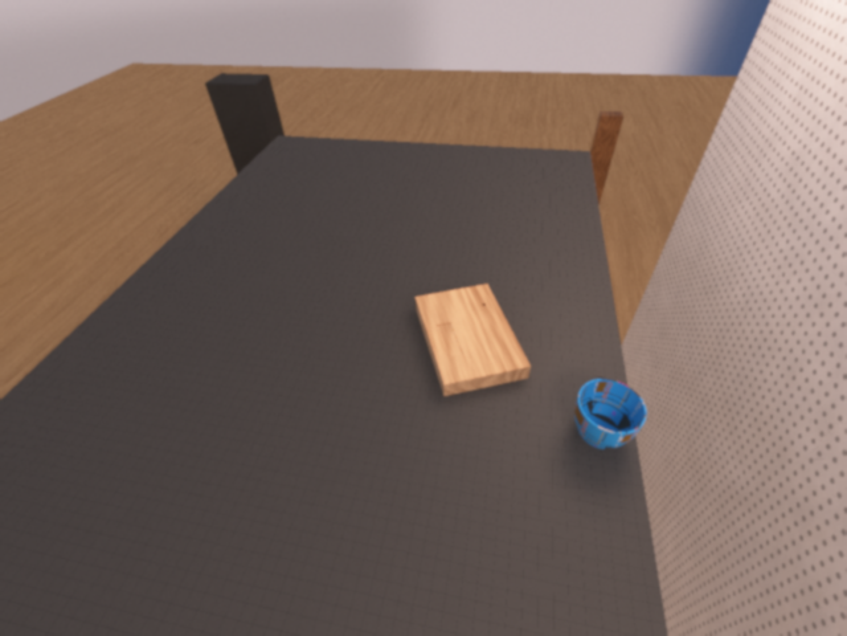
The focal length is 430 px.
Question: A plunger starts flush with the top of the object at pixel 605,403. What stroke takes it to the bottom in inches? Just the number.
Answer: 2.3

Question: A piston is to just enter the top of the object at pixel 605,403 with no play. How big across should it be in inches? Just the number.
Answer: 2.9

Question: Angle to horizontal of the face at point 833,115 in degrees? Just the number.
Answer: 90

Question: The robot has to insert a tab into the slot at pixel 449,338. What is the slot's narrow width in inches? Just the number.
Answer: 0.9

